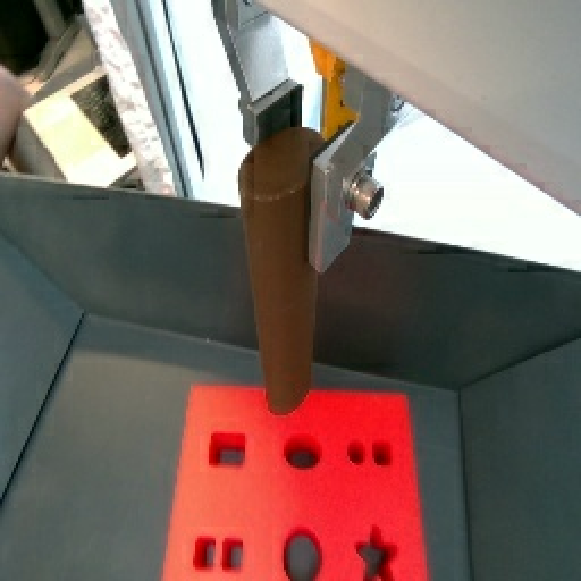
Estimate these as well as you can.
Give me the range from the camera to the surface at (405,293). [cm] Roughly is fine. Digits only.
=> 36
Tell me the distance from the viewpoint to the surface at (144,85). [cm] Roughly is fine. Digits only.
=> 34
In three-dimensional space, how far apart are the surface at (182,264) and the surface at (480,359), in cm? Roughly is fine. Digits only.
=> 34
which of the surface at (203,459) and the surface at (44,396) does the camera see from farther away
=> surface at (44,396)
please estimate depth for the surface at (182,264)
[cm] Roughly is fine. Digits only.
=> 40
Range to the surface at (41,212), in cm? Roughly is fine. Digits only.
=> 39
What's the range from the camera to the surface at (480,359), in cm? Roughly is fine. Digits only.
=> 39
